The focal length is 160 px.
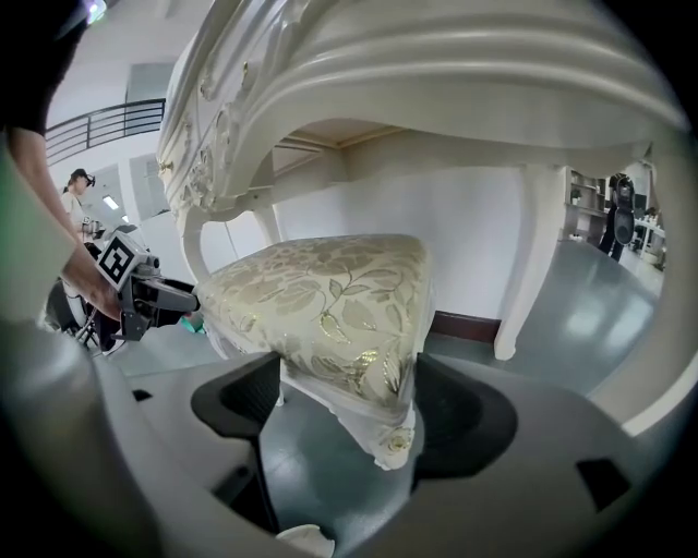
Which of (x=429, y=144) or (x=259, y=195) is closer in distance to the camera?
(x=429, y=144)

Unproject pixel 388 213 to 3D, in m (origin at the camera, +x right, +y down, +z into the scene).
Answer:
(0.123, -0.189, 0.450)

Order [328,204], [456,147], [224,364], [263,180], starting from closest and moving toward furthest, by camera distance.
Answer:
[224,364] < [263,180] < [456,147] < [328,204]

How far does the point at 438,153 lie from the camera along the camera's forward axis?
0.300 metres

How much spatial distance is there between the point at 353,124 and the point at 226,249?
136.0 centimetres

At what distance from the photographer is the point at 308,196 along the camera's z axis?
562 millimetres

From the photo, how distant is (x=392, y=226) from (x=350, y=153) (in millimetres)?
241

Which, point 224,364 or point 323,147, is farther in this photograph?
point 323,147

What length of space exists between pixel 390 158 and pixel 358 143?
100mm

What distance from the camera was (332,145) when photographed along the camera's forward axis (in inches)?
13.48

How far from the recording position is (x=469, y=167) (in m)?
0.285

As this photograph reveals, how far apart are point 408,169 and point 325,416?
2.326ft

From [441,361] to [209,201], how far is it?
0.898 feet

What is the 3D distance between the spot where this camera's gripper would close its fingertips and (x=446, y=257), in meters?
0.443

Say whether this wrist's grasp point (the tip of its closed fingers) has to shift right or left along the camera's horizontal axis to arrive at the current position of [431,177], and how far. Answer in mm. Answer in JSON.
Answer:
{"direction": "right", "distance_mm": 217}

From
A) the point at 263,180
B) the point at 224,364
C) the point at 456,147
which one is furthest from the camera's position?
the point at 456,147

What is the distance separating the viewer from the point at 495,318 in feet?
1.325

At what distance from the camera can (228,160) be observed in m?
0.107

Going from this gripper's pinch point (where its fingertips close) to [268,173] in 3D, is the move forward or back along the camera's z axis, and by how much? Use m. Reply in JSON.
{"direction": "forward", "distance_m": 0.099}

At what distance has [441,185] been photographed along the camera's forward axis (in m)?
0.343

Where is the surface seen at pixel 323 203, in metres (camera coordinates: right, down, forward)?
(-0.081, -0.263, 0.544)

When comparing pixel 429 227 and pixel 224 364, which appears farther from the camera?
pixel 429 227

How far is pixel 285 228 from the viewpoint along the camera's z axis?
72.3cm

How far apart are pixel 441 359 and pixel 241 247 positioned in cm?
133.6

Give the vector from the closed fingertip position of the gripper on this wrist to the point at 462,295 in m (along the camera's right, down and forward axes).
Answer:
(0.365, 0.002, 0.335)

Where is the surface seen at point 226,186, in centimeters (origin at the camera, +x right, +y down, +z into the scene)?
(-12.5, -9.5, 13.6)

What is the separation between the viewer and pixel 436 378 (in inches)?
2.53
